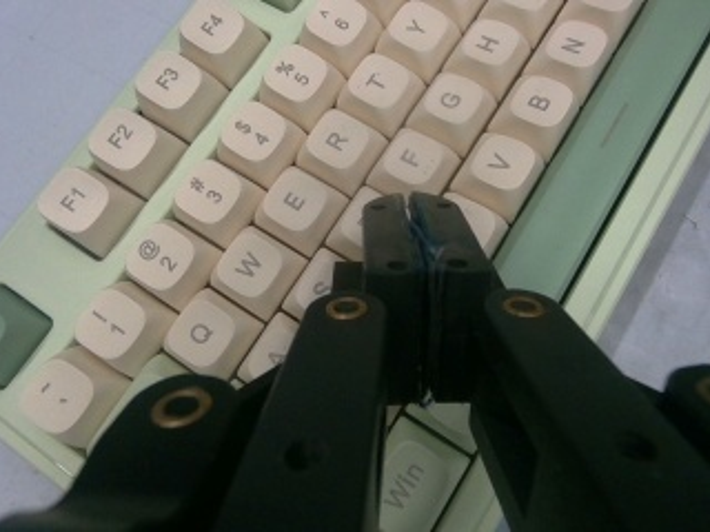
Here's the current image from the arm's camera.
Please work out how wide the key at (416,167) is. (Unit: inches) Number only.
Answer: 0.7
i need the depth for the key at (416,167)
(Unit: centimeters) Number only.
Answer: 11.6
